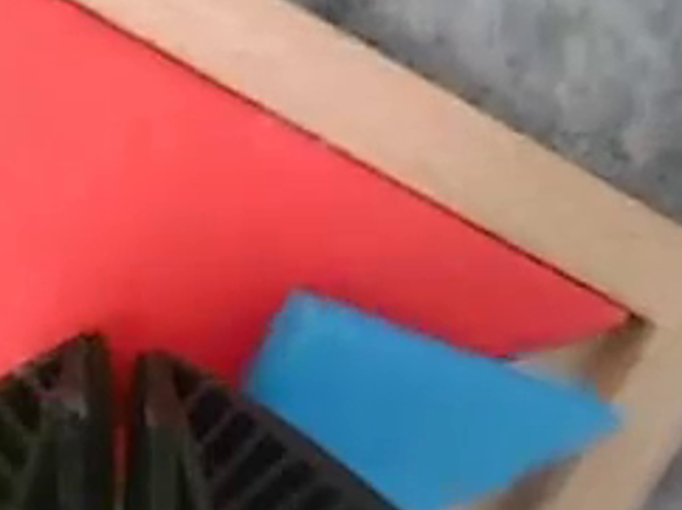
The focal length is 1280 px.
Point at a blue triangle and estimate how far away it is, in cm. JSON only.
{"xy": [438, 424], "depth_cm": 13.1}
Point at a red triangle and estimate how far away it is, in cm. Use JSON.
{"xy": [63, 184], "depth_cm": 12.7}
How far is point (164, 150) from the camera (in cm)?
12.8
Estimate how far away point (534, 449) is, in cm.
13.4
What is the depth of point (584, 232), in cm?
13.2
